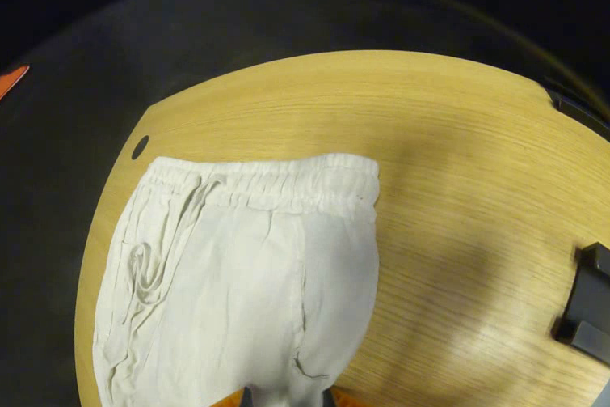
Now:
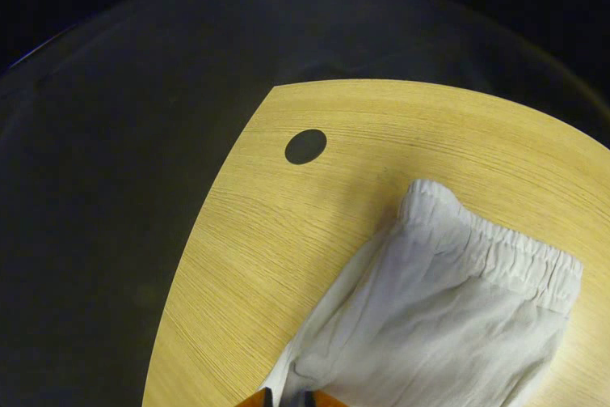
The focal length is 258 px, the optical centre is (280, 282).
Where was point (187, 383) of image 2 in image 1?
[84, 324]
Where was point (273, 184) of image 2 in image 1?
[123, 176]
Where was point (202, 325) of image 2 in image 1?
[89, 276]
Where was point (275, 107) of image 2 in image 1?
[144, 122]
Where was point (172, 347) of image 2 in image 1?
[80, 301]
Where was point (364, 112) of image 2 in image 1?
[169, 116]
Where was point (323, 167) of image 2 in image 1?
[146, 159]
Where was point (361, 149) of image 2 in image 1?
[157, 141]
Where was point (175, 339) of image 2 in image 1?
[81, 294]
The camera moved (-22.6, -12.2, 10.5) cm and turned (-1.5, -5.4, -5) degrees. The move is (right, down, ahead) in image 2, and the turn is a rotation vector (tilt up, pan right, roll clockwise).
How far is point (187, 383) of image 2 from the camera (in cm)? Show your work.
Match in image 1: (84, 324)
Lens distortion: too large to triangulate
Estimated depth ≈ 34.7 cm
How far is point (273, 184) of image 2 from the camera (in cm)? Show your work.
Match in image 1: (123, 176)
Lens distortion: too large to triangulate
Estimated depth ≈ 29.2 cm
